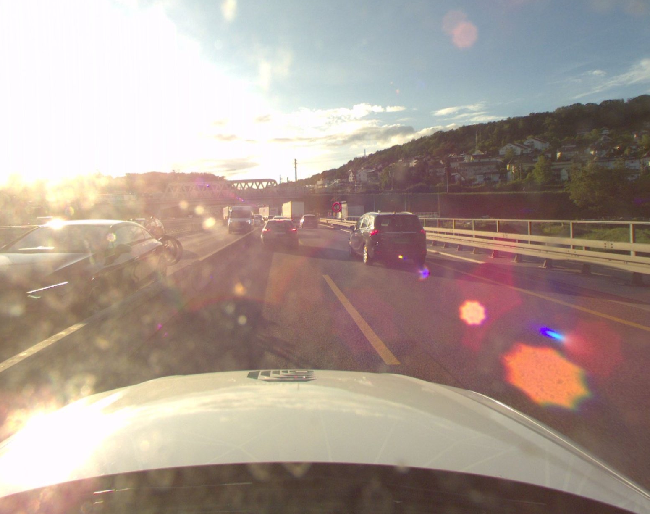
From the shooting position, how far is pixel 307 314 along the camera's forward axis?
6.50 meters

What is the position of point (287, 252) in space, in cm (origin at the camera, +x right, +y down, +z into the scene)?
(-168, -21, 1741)

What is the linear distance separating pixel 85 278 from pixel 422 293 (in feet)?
19.8

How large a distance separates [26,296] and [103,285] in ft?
3.47

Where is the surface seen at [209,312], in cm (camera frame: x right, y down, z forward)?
(-189, 89, 649)

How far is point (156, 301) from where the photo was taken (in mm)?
5485

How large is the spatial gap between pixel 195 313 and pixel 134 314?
1767 mm

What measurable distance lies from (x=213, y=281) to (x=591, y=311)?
7.18 m

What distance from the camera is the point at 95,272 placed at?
556 centimetres

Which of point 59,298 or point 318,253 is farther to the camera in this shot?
point 318,253

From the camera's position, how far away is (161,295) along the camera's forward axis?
542 cm

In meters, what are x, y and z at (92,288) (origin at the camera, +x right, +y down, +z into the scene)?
(-3.30, 0.45, 5.45)

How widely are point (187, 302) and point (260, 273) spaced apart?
157 inches

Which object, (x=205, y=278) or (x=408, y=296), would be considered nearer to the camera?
(x=408, y=296)

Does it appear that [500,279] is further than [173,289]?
Yes

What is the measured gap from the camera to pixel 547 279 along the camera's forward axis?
10212mm

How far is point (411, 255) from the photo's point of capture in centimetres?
1179

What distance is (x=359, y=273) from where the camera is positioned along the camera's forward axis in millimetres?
11038

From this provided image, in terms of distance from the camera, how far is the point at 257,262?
44.8 feet

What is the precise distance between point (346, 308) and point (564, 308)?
3.46 m

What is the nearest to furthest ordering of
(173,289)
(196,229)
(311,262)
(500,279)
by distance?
(173,289) < (500,279) < (311,262) < (196,229)

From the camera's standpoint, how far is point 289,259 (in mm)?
14683

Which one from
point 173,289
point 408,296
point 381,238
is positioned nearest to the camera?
point 173,289
